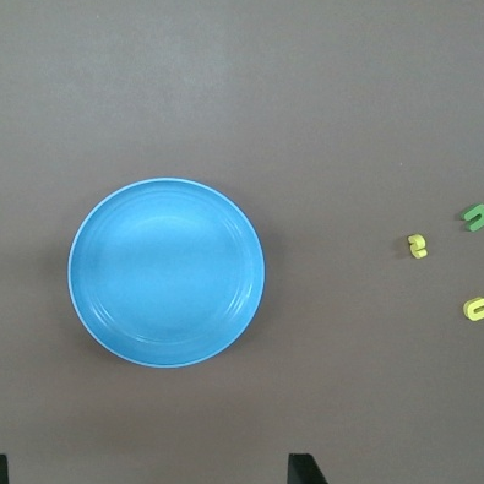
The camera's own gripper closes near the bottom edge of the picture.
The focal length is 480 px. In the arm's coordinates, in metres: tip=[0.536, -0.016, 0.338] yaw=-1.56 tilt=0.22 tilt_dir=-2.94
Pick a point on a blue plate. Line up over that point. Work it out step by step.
Blue plate: at (168, 266)
Spot straight below the gripper: (153, 247)
Error right in the picture ~ 0.014 m
Error up in the picture ~ -0.021 m
Picture right, in the arm's axes = (cos(yaw), sin(yaw)) = (cos(-1.56), sin(-1.56)) = (0.011, -1.000)
Picture up, in the arm's axes = (-sin(yaw), cos(yaw)) = (1.000, 0.011)
Move = error right * picture right + error up * picture up = 0.014 * (0.011, -1.000) + (-0.021) * (1.000, 0.011) = (-0.021, -0.014) m
New position = tip + move = (0.536, -0.016) + (-0.021, -0.014) = (0.515, -0.030) m
Length of the move = sqrt((-0.021)**2 + (-0.014)**2) = 0.025 m
Already lined up (within 0.02 m)? 0.025 >= 0.02, so no
